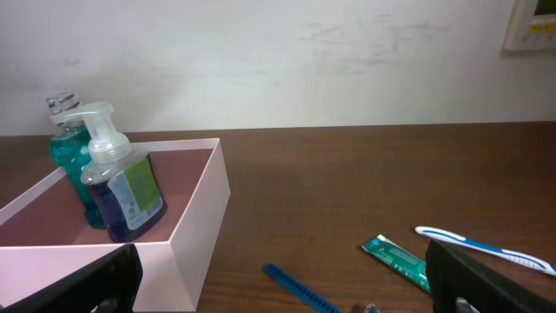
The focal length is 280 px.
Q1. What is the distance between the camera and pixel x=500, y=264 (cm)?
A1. approximately 28.1 centimeters

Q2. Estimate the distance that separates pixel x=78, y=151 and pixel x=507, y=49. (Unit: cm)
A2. approximately 70.3 centimeters

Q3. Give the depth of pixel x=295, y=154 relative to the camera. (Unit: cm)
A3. approximately 52.5 centimeters

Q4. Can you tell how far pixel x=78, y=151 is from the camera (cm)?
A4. approximately 32.5 centimeters

